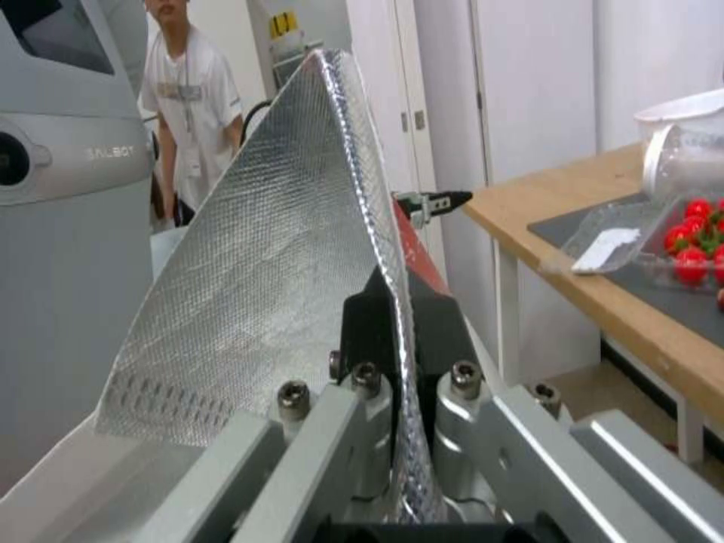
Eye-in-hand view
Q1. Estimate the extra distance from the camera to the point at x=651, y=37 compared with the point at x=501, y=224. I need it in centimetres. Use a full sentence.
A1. The camera's distance to the point at x=651, y=37 is greater than its distance to the point at x=501, y=224 by 37.2 cm.

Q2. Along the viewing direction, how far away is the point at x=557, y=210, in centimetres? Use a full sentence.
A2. The depth of the point at x=557, y=210 is 65.3 cm.

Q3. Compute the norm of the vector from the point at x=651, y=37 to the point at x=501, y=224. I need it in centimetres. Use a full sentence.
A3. The Euclidean distance from the point at x=651, y=37 to the point at x=501, y=224 measures 81.1 cm.

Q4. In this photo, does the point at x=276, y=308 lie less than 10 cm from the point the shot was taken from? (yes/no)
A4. no

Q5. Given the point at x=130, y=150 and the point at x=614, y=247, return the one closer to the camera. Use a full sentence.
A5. Measured from the camera, the closer of the point at x=130, y=150 and the point at x=614, y=247 is the point at x=130, y=150.

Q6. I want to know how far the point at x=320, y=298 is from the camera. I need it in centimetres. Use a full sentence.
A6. The point at x=320, y=298 is at a depth of 18.8 cm.

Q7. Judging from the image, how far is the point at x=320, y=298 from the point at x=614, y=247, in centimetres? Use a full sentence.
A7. The distance separating the point at x=320, y=298 and the point at x=614, y=247 is roughly 43.2 cm.

